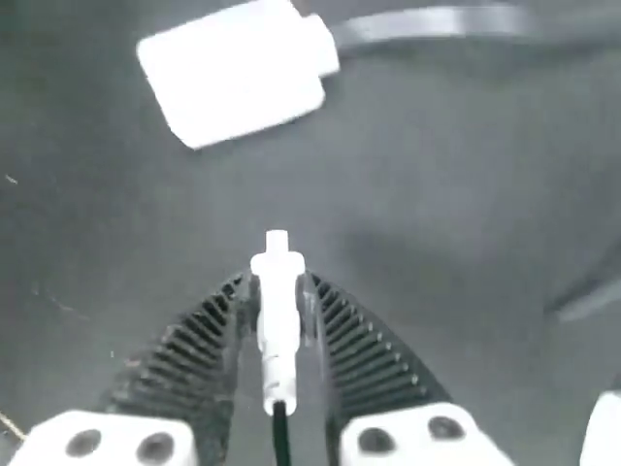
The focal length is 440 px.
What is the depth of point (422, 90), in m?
0.16
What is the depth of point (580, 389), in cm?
21.1
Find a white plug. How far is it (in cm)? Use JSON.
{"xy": [276, 326], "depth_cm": 12.1}
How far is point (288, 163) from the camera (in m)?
0.17
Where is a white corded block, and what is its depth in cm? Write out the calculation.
Position in the image: (233, 83)
Opposite edges: (157, 101), (333, 37)
Apparent span = sqrt((333 - 157)**2 + (101 - 37)**2) = 187 px
Physical span ~ 6.2 cm
Distance = focal length * physical span / apparent span = 440 * 6.2 / 187 = 14.6 cm
